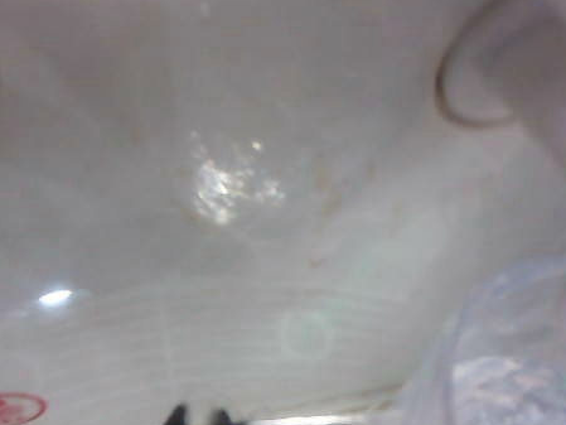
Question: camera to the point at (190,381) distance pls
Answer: It's about 17.4 cm away.

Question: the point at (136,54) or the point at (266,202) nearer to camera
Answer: I'd say the point at (136,54).

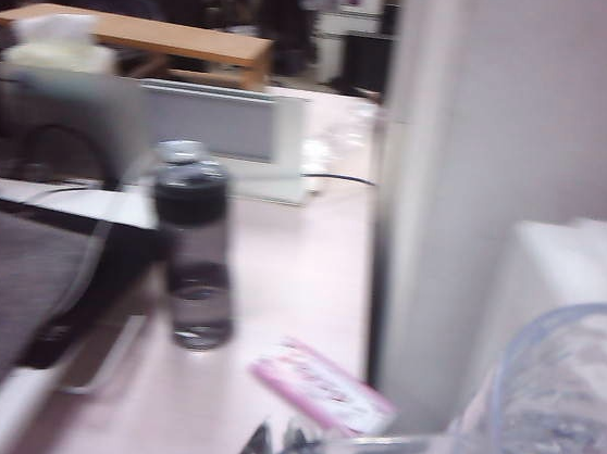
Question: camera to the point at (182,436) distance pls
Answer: It's about 42.2 cm away.

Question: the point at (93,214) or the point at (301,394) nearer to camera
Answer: I'd say the point at (301,394).

